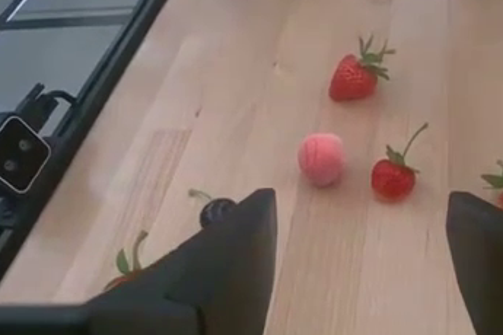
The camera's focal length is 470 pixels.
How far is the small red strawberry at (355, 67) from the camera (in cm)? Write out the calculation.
Physical size ~ 3.1 cm
Endpoints: (344, 57), (376, 85)
Size in pixels = sqrt((376 - 344)**2 + (85 - 57)**2) = 43 px
Distance from the camera = focal length * physical size / size in pixels = 470 * 3.1 / 43 = 33.9 cm
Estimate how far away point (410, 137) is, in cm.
32.5
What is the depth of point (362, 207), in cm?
29.6
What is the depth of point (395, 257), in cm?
27.2
